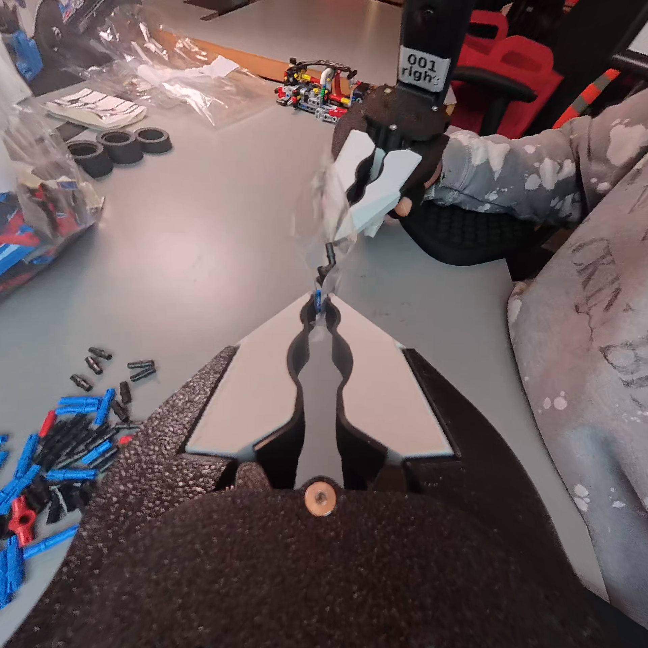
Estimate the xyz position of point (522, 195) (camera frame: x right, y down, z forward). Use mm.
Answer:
(246, -159, 337)

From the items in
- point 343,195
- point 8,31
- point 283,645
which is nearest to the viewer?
point 283,645

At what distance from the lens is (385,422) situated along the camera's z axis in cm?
7.1

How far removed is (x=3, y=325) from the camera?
8.12 inches

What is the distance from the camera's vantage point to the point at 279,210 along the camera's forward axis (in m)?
0.333

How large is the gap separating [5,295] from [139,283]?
0.090 metres

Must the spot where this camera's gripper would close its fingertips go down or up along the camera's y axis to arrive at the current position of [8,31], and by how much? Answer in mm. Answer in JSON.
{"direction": "up", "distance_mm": 357}

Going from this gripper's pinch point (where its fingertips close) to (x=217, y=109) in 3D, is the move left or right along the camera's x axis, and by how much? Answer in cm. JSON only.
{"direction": "left", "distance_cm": 16.8}

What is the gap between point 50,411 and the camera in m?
0.176

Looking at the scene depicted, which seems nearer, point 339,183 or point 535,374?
point 339,183

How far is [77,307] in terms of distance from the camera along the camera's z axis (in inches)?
8.79

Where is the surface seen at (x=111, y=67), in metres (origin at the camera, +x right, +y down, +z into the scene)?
(-0.341, -0.412, 0.437)

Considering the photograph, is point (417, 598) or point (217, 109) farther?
point (217, 109)

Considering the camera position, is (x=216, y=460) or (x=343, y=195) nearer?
(x=216, y=460)

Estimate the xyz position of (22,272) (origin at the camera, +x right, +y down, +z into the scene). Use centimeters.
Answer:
(-23.0, -3.9, 20.8)

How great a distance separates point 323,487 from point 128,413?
189mm

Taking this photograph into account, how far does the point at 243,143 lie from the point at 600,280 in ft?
1.507

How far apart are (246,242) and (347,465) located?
237 millimetres

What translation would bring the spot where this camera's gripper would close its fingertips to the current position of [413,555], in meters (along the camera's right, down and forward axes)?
(0.015, 0.052, -0.108)

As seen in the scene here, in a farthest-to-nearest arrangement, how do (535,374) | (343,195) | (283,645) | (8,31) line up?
(8,31), (535,374), (343,195), (283,645)

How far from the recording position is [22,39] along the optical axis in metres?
0.359

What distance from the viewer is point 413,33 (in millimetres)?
193

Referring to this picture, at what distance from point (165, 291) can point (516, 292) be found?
35.9cm

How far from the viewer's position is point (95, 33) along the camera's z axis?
432mm

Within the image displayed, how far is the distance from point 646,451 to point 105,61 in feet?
2.682

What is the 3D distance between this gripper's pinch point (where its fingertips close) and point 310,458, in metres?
0.113

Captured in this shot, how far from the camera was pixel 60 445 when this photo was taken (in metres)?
0.167
